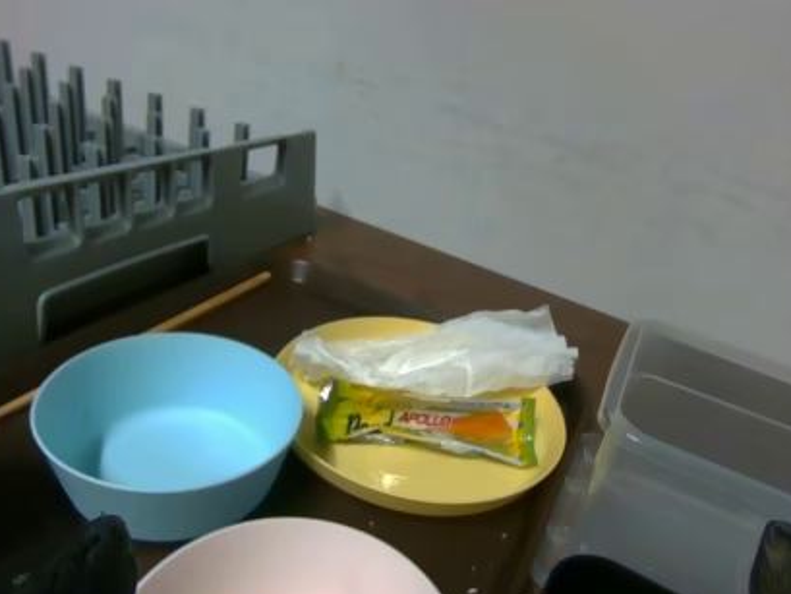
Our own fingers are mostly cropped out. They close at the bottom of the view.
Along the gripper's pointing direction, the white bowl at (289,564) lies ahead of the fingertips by 4.5 inches.
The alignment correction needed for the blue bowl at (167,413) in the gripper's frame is 5.9 inches to the left and 4.2 inches down.
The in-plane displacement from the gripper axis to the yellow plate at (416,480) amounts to 0.5 inches to the left and 5.6 inches down.
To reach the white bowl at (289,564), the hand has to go left.
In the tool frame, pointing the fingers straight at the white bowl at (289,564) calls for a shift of 2.3 inches to the left and 4.3 inches down.
